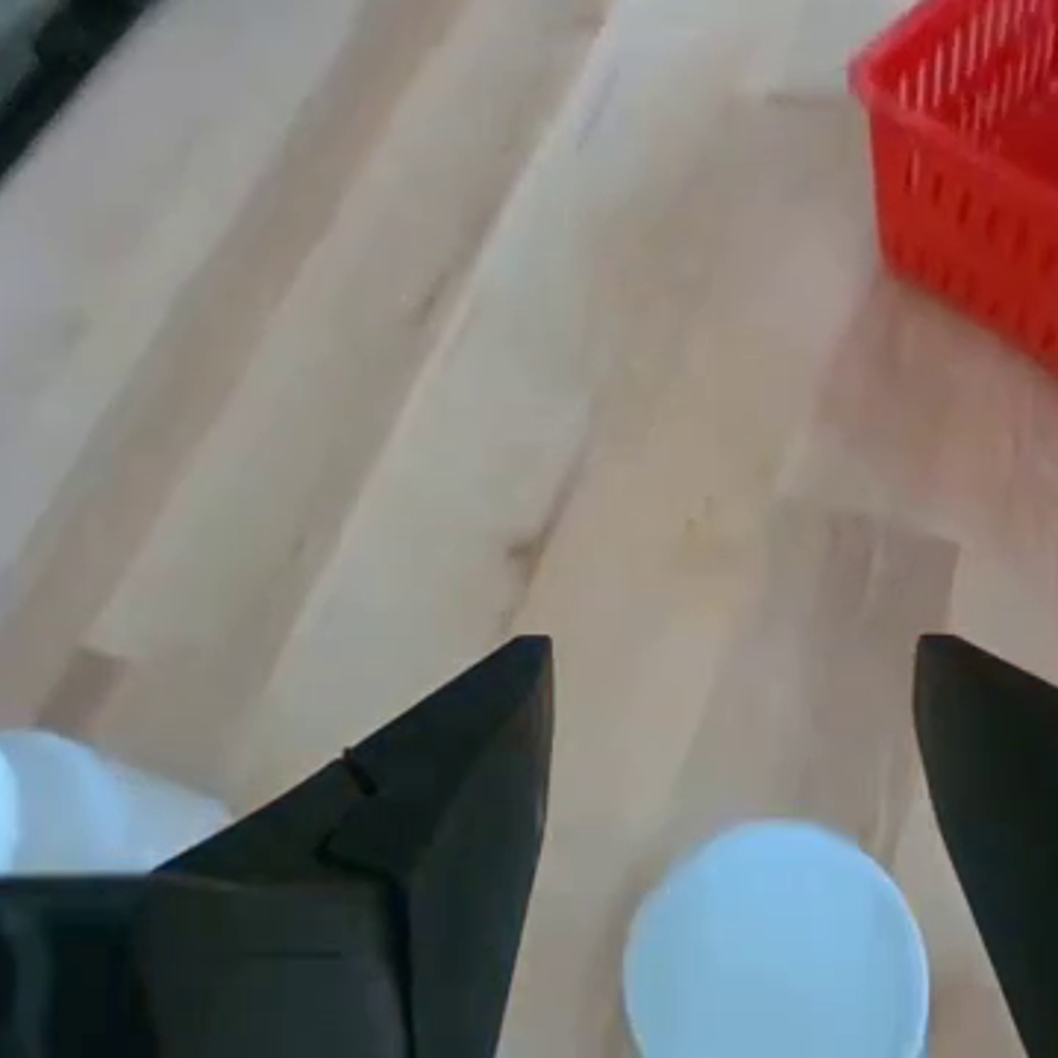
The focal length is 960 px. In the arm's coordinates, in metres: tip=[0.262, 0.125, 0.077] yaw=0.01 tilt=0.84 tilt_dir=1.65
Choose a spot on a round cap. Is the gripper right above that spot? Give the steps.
Round cap: pixel (777, 944)
Where the gripper would land: (756, 826)
Error right in the image ≈ 0.003 m
Error up in the image ≈ -0.024 m
Image right, in the arm's axes = (cos(yaw), sin(yaw)) = (cos(0.01), sin(0.01)) = (1.000, 0.010)
Image up, in the arm's axes = (-sin(yaw), cos(yaw)) = (-0.010, 1.000)
Move = error right × image right + error up × image up = 0.003 × (1.000, 0.010) + (-0.024) × (-0.010, 1.000) = (0.003, -0.024) m
Target = tip + move = (0.262, 0.125) + (0.003, -0.024) = (0.265, 0.101) m
Length of the move = √(0.003² + (-0.024)²) = 0.024 m
Lined up (within 0.02 m)? 0.024 ≥ 0.02, so no
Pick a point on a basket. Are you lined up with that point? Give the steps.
Basket: pixel (1033, 98)
Where the gripper would land: (756, 826)
Error right in the image ≈ 0.085 m
Error up in the image ≈ 0.192 m
Image right, in the arm's axes = (cos(yaw), sin(yaw)) = (cos(0.01), sin(0.01)) = (1.000, 0.010)
Image up, in the arm's axes = (-sin(yaw), cos(yaw)) = (-0.010, 1.000)
Move = error right × image right + error up × image up = 0.085 × (1.000, 0.010) + 0.192 × (-0.010, 1.000) = (0.083, 0.193) m
Target = tip + move = (0.262, 0.125) + (0.083, 0.193) = (0.345, 0.318) m
Length of the move = √(0.083² + 0.193²) = 0.210 m
Lined up (within 0.02 m)? 0.210 ≥ 0.02, so no
